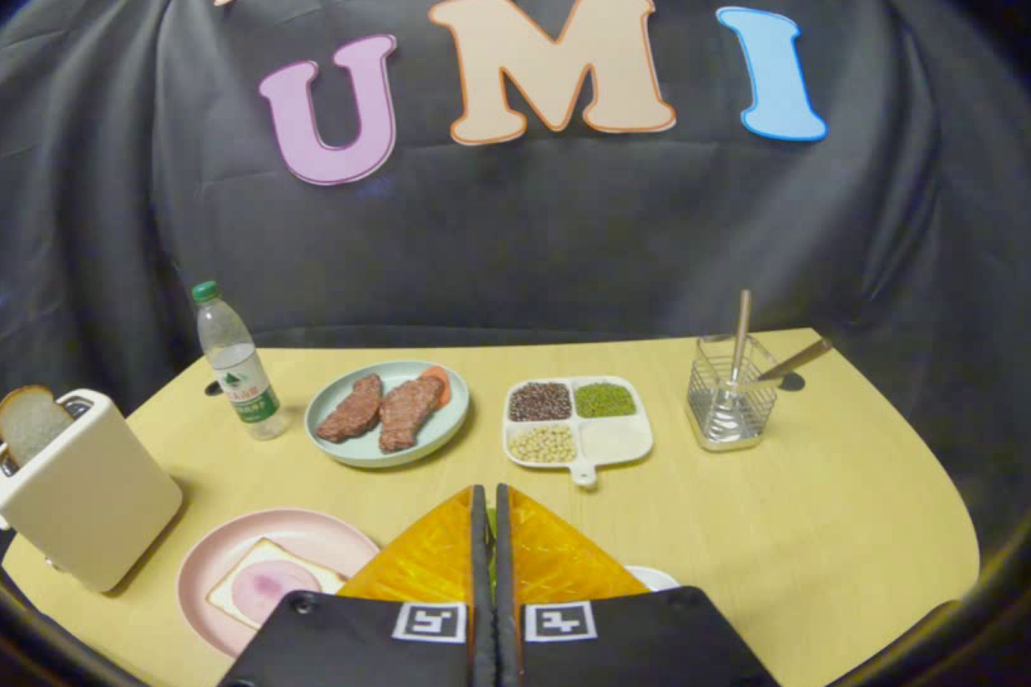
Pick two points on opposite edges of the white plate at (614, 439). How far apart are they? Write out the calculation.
Physical size ≈ 16.9 cm
Edges: (502, 431), (652, 431)
Apparent size = 652 - 502 = 150 px
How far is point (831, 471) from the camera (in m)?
0.312
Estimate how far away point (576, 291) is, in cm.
73.4
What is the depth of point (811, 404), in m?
0.417
